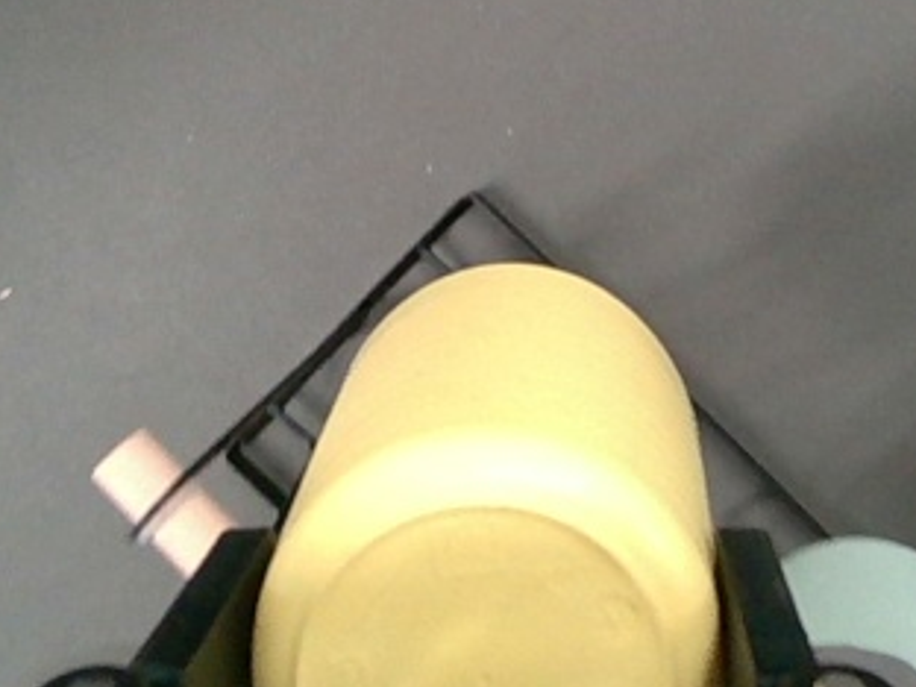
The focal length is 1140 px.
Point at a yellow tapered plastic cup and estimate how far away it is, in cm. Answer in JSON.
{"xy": [488, 618], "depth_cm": 13.7}
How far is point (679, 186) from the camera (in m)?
0.395
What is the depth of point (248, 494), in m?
0.410
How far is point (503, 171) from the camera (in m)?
0.398
